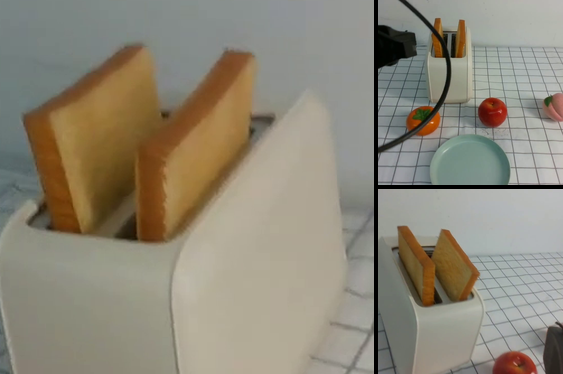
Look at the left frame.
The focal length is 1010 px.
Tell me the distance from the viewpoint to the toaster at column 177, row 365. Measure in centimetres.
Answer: around 49.3 centimetres
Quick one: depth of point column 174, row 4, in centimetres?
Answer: around 84.6 centimetres
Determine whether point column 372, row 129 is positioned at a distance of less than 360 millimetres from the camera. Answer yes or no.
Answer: no
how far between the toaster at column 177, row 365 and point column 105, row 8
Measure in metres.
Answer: around 0.460 metres
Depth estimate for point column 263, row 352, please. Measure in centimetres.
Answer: around 57.7 centimetres
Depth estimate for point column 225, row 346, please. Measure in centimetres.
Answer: around 52.3 centimetres
